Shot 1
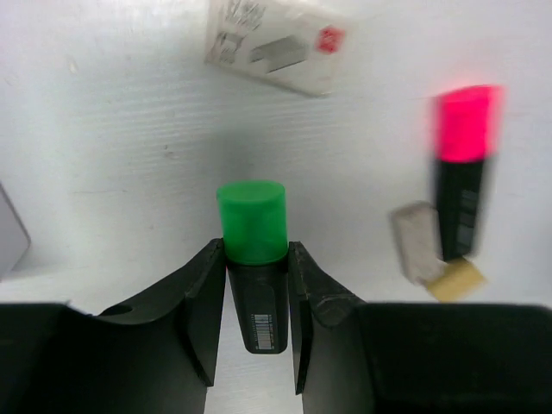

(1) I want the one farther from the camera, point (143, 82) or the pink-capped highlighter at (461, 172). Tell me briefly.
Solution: The pink-capped highlighter at (461, 172), by depth.
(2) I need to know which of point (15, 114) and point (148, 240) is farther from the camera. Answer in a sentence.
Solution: Point (148, 240), it's more distant.
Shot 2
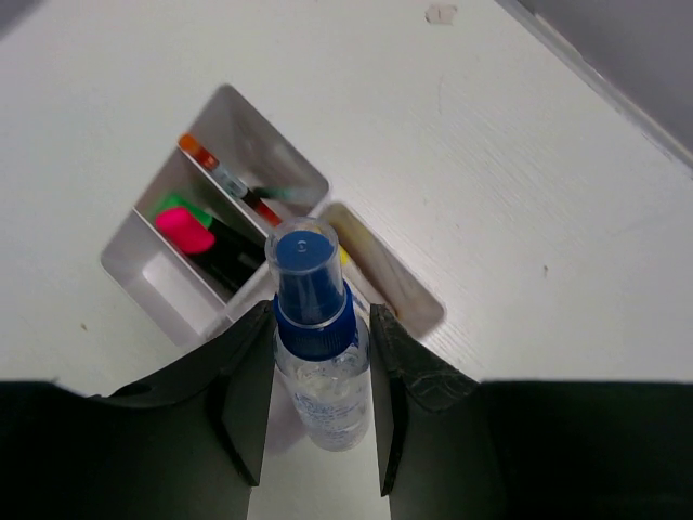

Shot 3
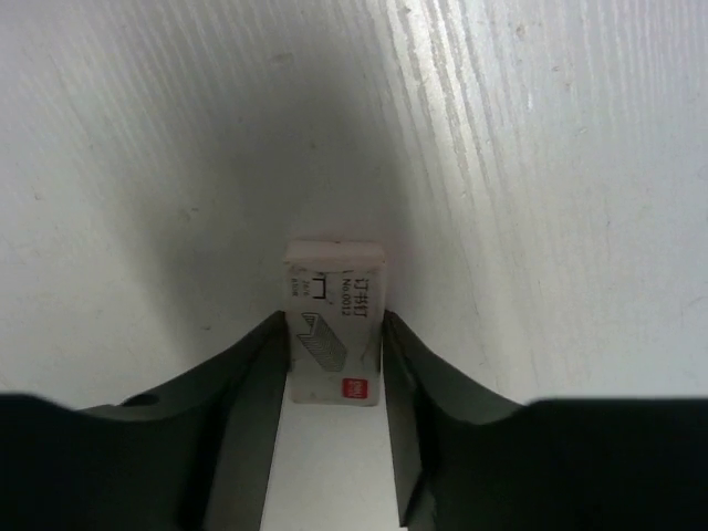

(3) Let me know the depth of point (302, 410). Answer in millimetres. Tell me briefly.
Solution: Roughly 167mm from the viewpoint.
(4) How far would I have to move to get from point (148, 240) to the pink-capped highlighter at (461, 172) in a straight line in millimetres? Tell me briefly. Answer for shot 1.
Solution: 173mm
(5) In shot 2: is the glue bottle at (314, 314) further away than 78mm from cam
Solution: Yes
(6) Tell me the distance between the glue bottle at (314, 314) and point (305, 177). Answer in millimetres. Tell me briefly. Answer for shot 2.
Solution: Approximately 159mm.
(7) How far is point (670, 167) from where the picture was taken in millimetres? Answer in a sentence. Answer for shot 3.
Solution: Point (670, 167) sits about 127mm away.
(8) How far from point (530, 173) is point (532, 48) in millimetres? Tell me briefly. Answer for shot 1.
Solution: About 72mm.
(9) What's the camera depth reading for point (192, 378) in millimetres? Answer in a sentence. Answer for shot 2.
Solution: That's 81mm.
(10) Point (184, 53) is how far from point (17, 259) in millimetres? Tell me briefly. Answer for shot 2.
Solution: ~238mm
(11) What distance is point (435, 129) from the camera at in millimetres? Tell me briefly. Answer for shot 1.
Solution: 177mm or so.
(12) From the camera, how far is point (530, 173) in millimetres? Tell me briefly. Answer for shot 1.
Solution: 199mm.
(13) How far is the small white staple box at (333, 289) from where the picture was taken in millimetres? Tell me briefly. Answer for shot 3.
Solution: Depth: 129mm.
